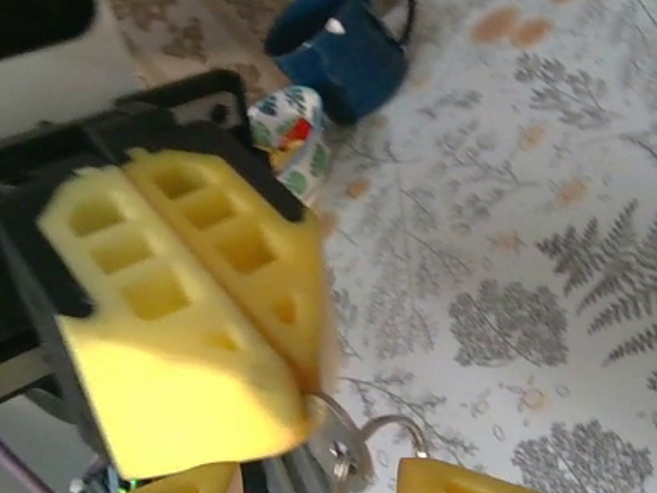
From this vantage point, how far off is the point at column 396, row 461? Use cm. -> 33.3 centimeters.
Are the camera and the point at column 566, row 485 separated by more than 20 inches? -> No.
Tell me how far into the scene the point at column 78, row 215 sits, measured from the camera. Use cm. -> 12.2 centimeters.
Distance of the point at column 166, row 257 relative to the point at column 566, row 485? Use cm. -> 22.8 centimeters.
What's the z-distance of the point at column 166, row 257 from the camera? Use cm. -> 11.5 centimeters.
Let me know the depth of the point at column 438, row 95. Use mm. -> 494 millimeters.
